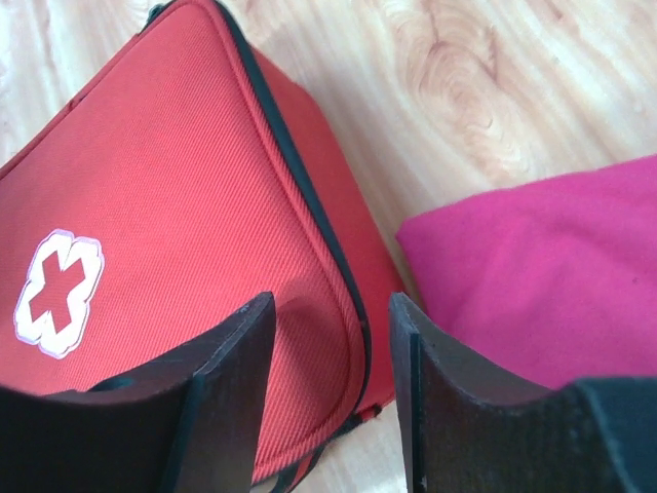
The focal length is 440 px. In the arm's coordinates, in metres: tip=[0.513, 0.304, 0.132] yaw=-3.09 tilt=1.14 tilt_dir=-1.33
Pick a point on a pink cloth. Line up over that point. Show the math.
Pink cloth: pixel (605, 271)
Where the gripper would land: (331, 301)
Offset right in the image: about 0.092 m
Offset up in the image: about 0.015 m
Image right, in the arm's axes = (cos(yaw), sin(yaw)) = (cos(-3.09), sin(-3.09)) = (-0.999, -0.052)
Image up, in the arm's axes = (-sin(yaw), cos(yaw)) = (0.052, -0.999)
Move = offset right * image right + offset up * image up = 0.092 * (-0.999, -0.052) + 0.015 * (0.052, -0.999) = (-0.091, -0.020) m
New position = tip + move = (0.513, 0.304) + (-0.091, -0.020) = (0.422, 0.284) m
Distance to move = sqrt((-0.091)^2 + (-0.020)^2) = 0.093 m
Already lined up (within 0.02 m)? 0.093 >= 0.02, so no
